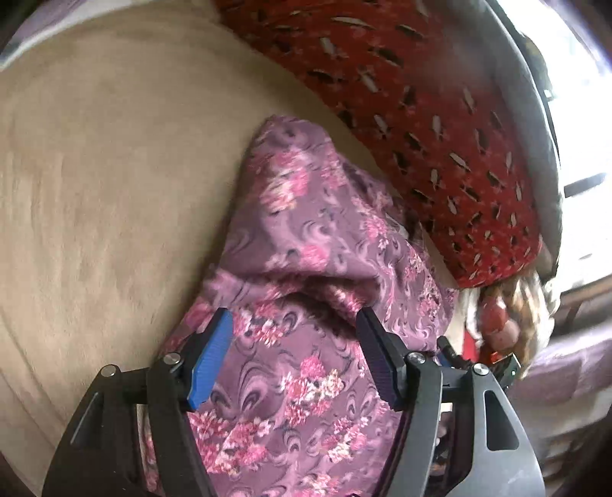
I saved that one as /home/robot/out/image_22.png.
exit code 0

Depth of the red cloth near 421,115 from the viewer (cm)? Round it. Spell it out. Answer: twenty-nine centimetres
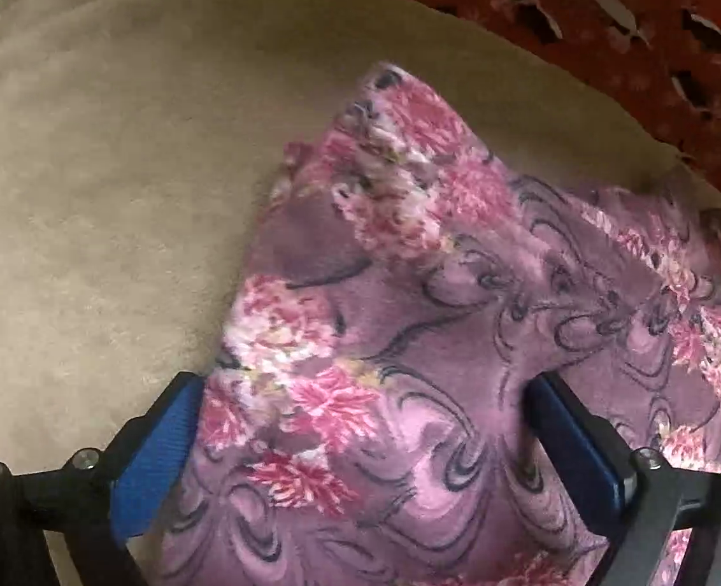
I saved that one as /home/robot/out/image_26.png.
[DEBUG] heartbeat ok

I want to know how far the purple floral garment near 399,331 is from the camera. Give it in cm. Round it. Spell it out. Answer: nine centimetres
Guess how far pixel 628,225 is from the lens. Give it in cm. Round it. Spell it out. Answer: eleven centimetres
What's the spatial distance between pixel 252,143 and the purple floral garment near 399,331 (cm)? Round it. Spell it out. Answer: seven centimetres
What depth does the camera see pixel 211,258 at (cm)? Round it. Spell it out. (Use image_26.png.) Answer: eleven centimetres
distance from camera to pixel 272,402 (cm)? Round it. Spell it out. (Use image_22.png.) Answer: thirteen centimetres
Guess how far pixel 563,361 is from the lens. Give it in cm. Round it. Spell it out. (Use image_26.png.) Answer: ten centimetres
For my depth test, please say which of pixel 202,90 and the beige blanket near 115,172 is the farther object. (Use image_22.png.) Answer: pixel 202,90
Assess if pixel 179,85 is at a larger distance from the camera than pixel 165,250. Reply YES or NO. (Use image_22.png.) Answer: YES
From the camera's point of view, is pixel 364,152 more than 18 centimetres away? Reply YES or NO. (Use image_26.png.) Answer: NO
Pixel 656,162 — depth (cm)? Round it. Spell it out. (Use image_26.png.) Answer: fifteen centimetres
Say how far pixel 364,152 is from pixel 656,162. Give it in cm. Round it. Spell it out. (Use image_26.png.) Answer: sixteen centimetres
